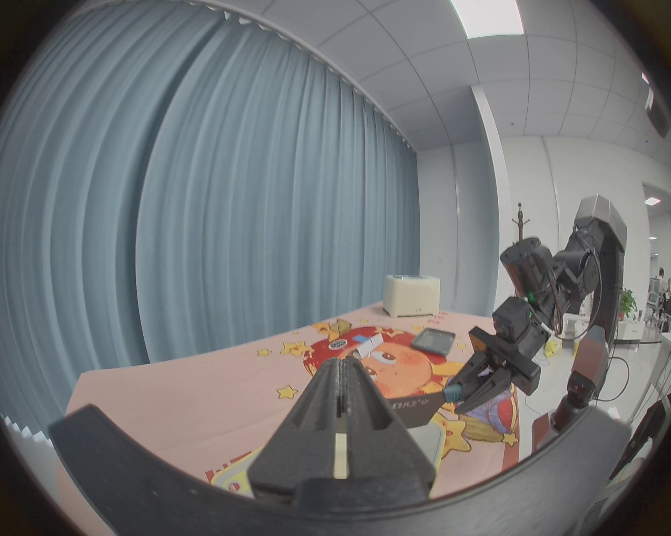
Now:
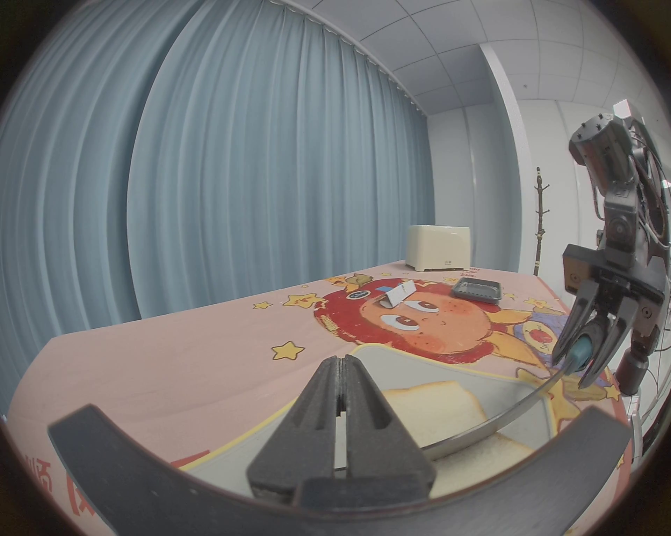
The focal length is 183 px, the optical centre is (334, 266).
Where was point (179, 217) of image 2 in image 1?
[184, 256]
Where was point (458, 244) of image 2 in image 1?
[428, 293]
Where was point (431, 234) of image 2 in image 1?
[404, 286]
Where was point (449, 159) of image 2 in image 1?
[435, 195]
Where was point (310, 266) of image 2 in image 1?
[299, 303]
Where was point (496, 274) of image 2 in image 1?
[460, 320]
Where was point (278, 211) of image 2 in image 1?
[272, 252]
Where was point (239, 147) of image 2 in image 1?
[240, 191]
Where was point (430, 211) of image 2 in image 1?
[415, 245]
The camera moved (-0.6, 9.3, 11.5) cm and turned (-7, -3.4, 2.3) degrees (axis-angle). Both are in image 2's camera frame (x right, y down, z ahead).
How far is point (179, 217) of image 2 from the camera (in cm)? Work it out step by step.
Same point in image 1: (184, 256)
Lens distortion: too large to triangulate
Depth by eye ≈ 57.6 cm
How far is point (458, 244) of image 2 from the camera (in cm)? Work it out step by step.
Same point in image 1: (428, 293)
Lens distortion: too large to triangulate
Depth by eye ≈ 56.8 cm
